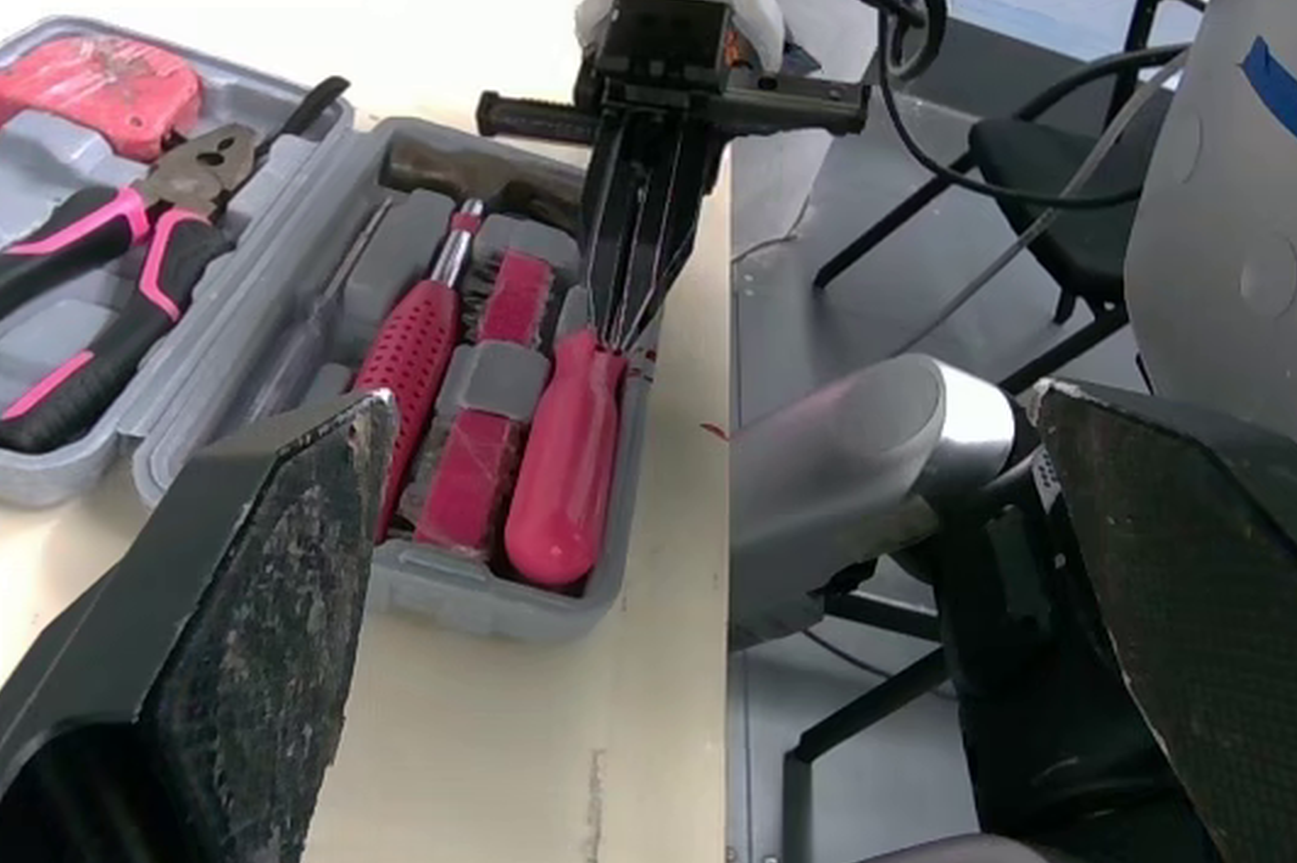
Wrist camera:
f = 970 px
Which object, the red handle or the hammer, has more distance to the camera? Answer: the hammer
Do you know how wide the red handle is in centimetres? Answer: about 2.3 centimetres
